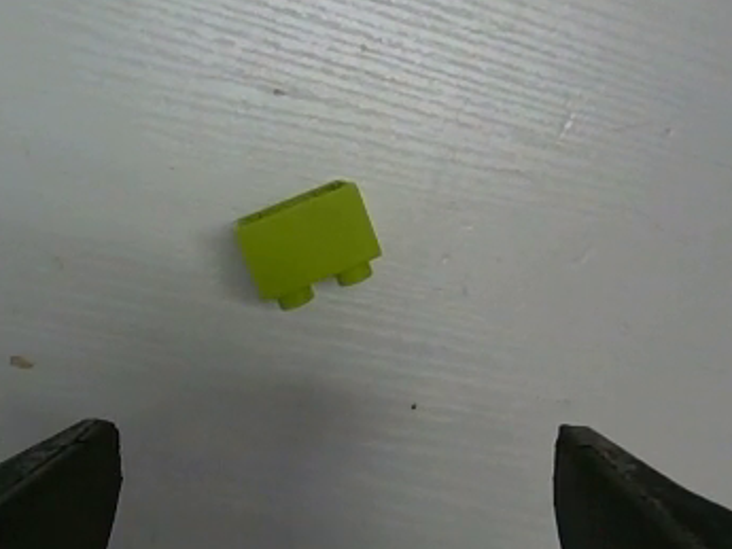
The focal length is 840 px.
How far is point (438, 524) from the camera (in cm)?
25.7
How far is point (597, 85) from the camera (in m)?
0.233
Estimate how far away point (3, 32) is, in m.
0.210
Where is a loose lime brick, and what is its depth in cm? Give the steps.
Location: (308, 246)
Edge pixels: (246, 271), (371, 222)
Size in pixels = sqrt((371 - 246)**2 + (271 - 222)**2) = 134 px
True size ~ 3.2 cm
Distance = focal length * true size / size in pixels = 840 * 3.2 / 134 = 20.1 cm
